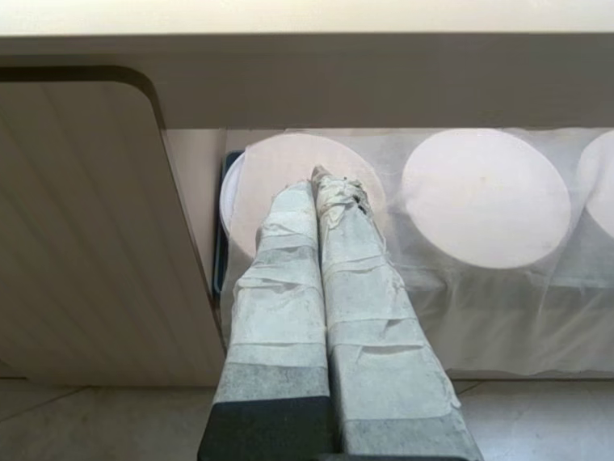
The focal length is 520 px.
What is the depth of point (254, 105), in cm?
38.9
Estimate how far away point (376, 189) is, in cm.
75.9
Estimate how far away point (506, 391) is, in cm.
107.9
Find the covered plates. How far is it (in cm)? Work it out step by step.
Pixel: (485, 200)
Edge pixels: (401, 190), (571, 206)
Apparent size = √((571 − 401)² + (206 − 190)²) = 171 px
Physical size ≈ 24.7 cm
Depth = focal length × physical size ÷ apparent size = 520 × 24.7 ÷ 171 = 75.1 cm
